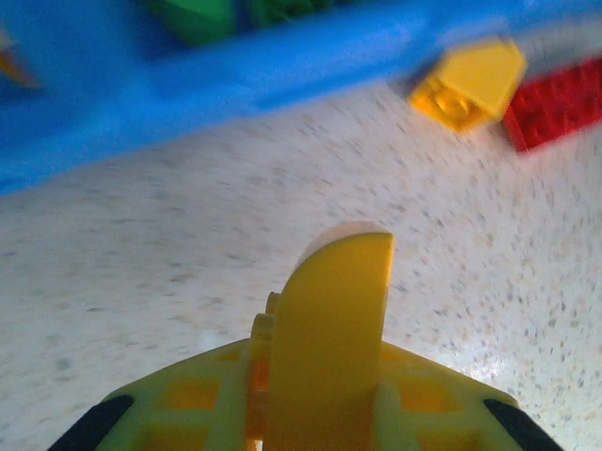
Checking: how far is the spot at pixel column 230, row 126 from my camera right now?
1. 0.094 meters
2. 0.171 meters
2. 0.171 meters
Checking: how far is the spot at pixel column 41, row 239 from my camera right now?
1. 0.724 meters
2. 0.160 meters
3. 0.438 meters
4. 0.265 meters
2. 0.160 meters
Checking: how far is the spot at pixel column 518, row 123 from my camera right now?
1. 0.273 meters
2. 0.100 meters
3. 0.165 meters
3. 0.165 meters
Checking: how far is the spot at pixel column 466, row 193 from my camera right now?
1. 0.118 meters
2. 0.182 meters
3. 0.077 meters
4. 0.279 meters
2. 0.182 meters
Checking: how far is the spot at pixel column 205, row 175 from my camera right now?
1. 0.051 meters
2. 0.076 meters
3. 0.113 meters
4. 0.169 meters
4. 0.169 meters
Checking: how far is the spot at pixel column 503, row 322 from my camera right now?
1. 0.762 meters
2. 0.372 meters
3. 1.560 meters
4. 0.181 meters
4. 0.181 meters
Tell me the distance from the camera to the spot at pixel column 239, row 405.
1. 0.123 meters
2. 0.060 meters
3. 0.514 meters
4. 0.251 meters
2. 0.060 meters
